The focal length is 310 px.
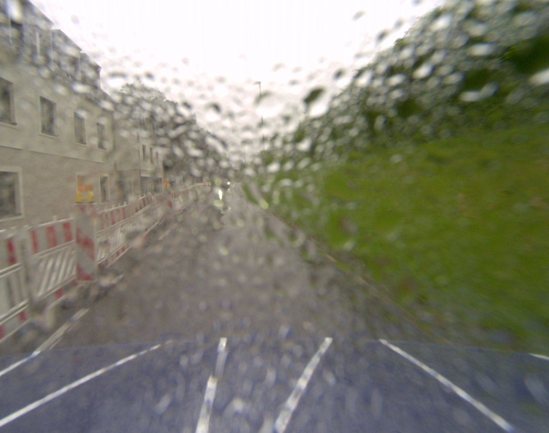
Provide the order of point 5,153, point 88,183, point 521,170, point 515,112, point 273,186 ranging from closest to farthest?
point 521,170
point 515,112
point 5,153
point 88,183
point 273,186

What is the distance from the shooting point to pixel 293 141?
89.7 ft

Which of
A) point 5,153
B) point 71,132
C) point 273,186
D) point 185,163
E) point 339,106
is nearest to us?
point 5,153

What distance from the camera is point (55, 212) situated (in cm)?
1070

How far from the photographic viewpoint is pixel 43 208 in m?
9.95

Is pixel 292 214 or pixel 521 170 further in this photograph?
pixel 292 214

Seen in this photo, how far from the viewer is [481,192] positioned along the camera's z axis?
5364 mm

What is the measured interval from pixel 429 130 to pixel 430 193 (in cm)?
460

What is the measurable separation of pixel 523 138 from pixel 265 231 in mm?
6139

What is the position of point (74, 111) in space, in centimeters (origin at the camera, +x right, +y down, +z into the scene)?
(-880, -457, 1205)

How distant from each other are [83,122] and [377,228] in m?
13.5

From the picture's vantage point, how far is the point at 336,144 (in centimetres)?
1787

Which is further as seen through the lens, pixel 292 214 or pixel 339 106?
pixel 339 106

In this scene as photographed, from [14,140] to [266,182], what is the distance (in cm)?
1992

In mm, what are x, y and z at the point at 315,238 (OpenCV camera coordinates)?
(870, 481, 7674)

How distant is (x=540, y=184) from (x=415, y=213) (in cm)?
188

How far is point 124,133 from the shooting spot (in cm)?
2164

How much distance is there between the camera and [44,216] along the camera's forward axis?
32.7 ft

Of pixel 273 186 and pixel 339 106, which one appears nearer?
pixel 339 106

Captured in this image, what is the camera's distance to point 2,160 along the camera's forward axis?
7.89 meters

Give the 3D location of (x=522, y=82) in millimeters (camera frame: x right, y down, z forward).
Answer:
(4810, -2702, 6822)

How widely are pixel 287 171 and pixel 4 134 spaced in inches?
725

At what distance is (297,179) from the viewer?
17660 mm
